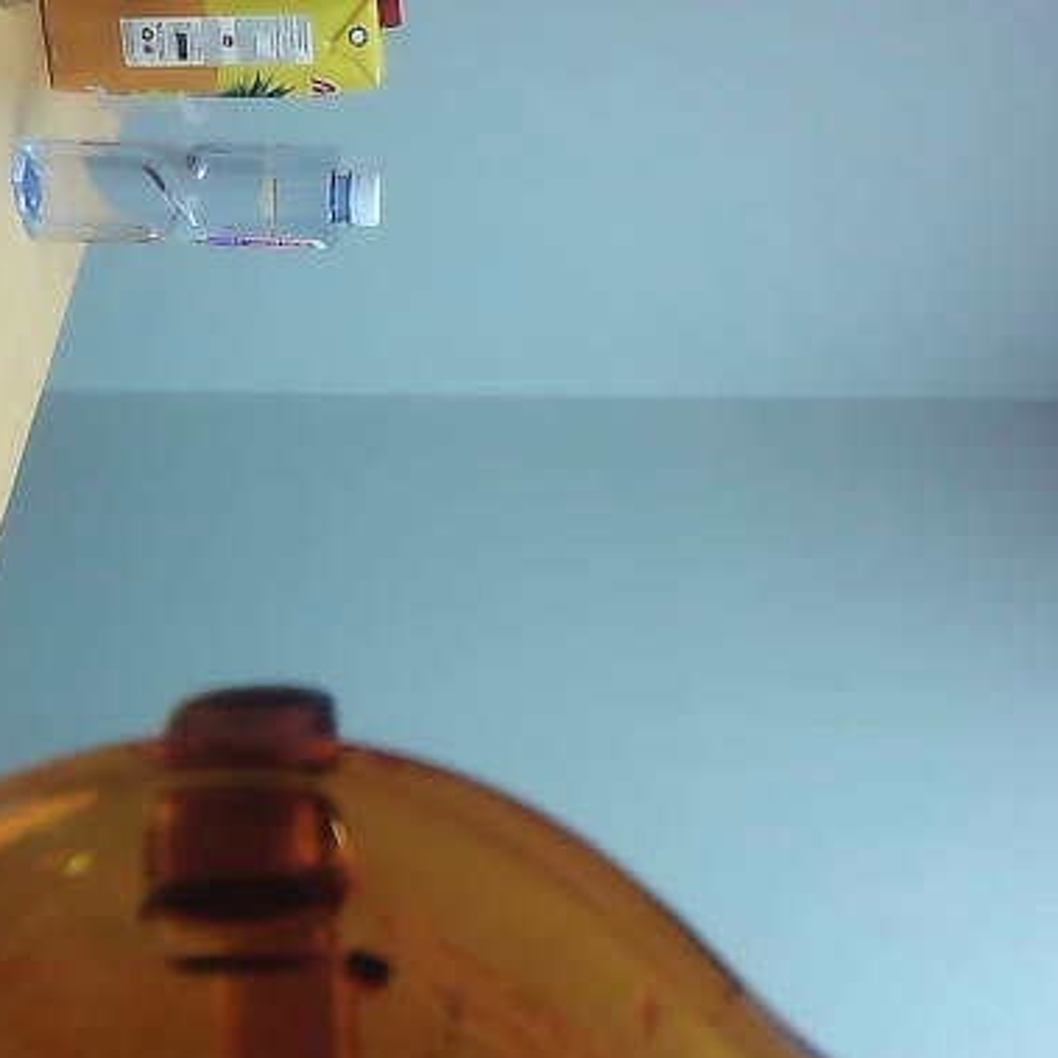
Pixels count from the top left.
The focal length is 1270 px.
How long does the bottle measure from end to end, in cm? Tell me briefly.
About 23.5 centimeters, I think.

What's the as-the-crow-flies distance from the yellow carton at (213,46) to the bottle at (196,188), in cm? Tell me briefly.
roughly 11.2 centimeters

